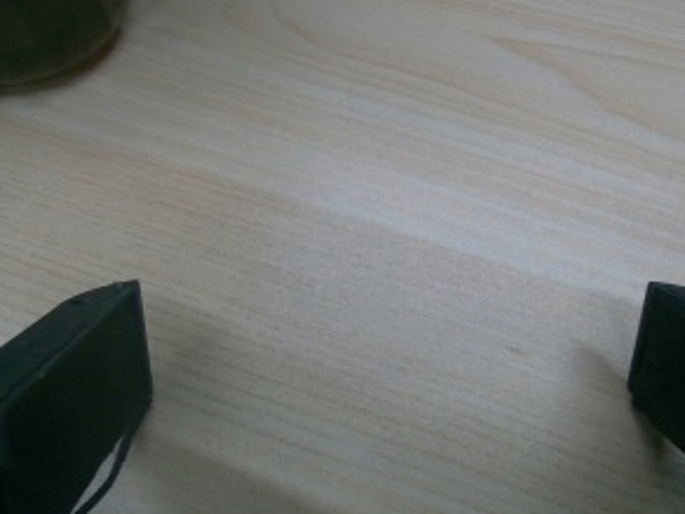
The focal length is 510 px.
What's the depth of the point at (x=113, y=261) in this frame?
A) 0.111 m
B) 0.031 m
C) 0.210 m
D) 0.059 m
A
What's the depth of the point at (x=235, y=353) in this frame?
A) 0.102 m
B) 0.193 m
A
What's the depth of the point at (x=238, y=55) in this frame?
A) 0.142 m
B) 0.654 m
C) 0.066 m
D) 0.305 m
A
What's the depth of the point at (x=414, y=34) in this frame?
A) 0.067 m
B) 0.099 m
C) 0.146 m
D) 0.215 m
C
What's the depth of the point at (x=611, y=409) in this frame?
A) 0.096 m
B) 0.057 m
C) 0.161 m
A
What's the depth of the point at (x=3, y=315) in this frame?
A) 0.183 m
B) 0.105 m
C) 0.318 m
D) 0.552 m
B
